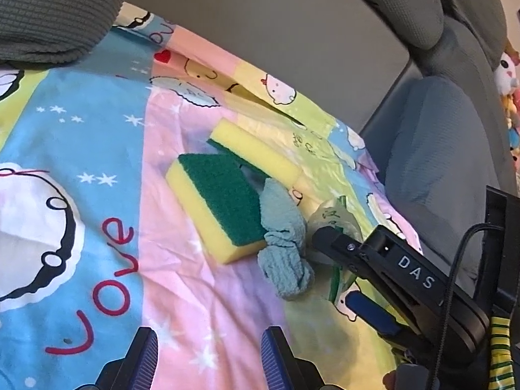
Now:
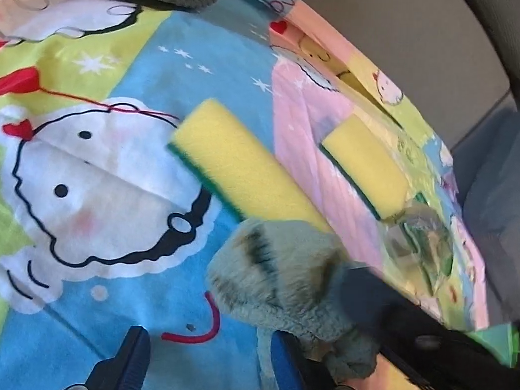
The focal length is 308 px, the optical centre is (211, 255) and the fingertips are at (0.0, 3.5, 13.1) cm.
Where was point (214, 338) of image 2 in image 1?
[90, 348]
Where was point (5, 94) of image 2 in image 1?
out of view
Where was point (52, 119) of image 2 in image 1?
out of view
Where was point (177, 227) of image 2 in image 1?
[50, 263]
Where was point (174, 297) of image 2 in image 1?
[52, 318]
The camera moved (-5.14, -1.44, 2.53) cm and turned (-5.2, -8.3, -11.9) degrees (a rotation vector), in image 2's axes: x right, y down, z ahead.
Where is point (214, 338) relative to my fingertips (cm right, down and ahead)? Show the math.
In image 1: (90, 348)
Lens distortion: too large to triangulate
Depth by eye ≈ 13.7 cm
Right of the camera = (x − centre x) × depth ÷ focal length = (214 − 211) × 13.7 ÷ 308 = 0.1 cm
Down from the camera = (y − centre y) × depth ÷ focal length = (338 − 255) × 13.7 ÷ 308 = 3.7 cm
Offset = (right, down, depth) − fingertips = (0.1, 3.7, 13.7) − (0.0, 3.5, 13.1) = (0.1, 0.2, 0.6) cm
Between the fingers? maybe
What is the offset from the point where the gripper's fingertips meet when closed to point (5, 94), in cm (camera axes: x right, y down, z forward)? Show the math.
In image 1: out of view, so can't triangulate
Depth by eye ≈ 11.9 cm
Right of the camera ≈ -10.9 cm
Down from the camera ≈ -8.5 cm
Offset = (right, down, depth) − fingertips = (-10.9, -8.5, 11.9) − (0.0, 3.5, 13.1) = (-10.9, -12.0, -1.2) cm
Between the fingers? no
